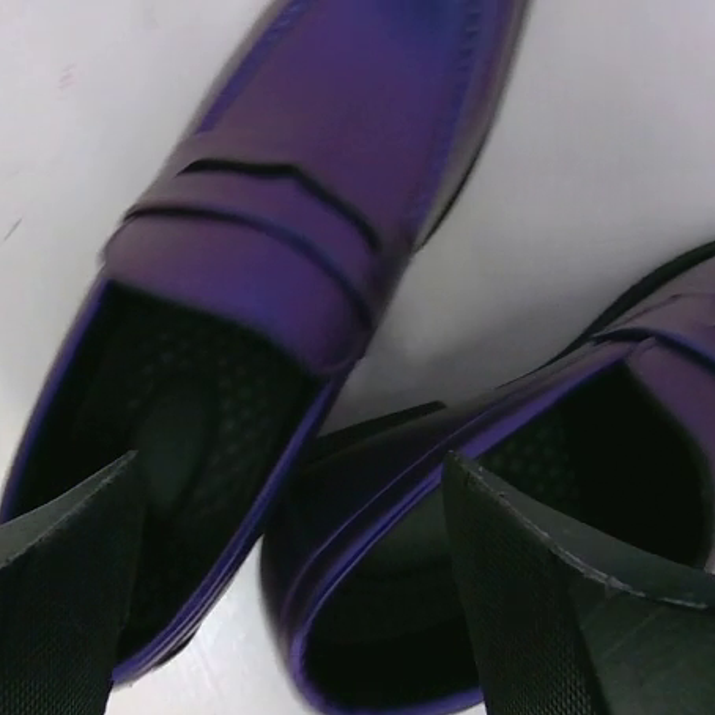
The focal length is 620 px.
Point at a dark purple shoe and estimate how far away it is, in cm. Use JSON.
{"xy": [230, 314], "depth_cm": 15.3}
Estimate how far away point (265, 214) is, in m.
0.162
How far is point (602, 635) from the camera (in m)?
0.070
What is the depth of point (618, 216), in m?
0.242
